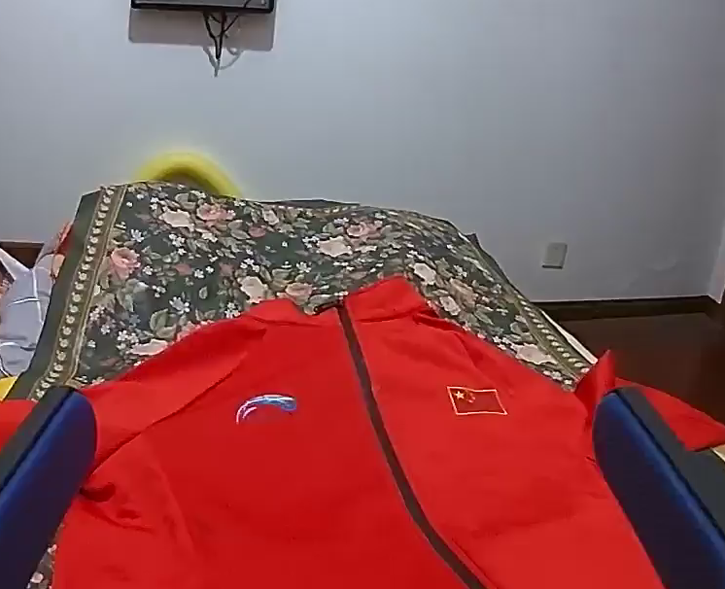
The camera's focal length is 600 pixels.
Query: in the picture how much farther away the dark floral-patterned bed cover at [247, 248] is than the spot at [374, 414]
Result: 37.8 cm
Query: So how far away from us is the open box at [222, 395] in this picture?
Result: not in this picture
Query: From this vantage point, how far off is the spot at [126, 259]?
Result: 80.7 cm
Query: Order the red zip-front fleece jacket at [344, 569] and the spot at [78, 330] by distance to the camera: which is closest?
Result: the red zip-front fleece jacket at [344, 569]
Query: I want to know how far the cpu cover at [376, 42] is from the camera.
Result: cpu cover not found
Query: Estimate depth: the spot at [58, 286].
Result: 75.2 cm
